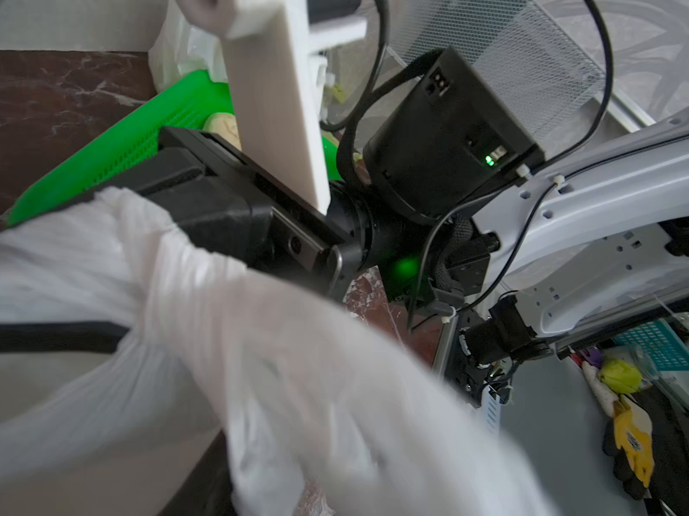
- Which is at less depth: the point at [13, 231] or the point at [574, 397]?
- The point at [13, 231]
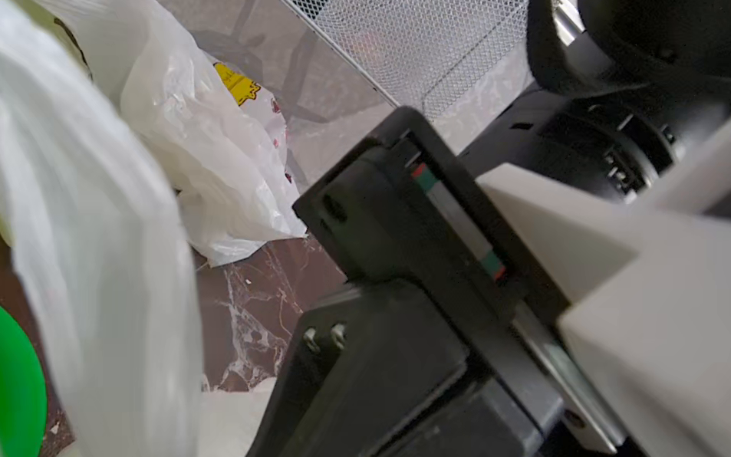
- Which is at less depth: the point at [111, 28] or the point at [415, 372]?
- The point at [415, 372]
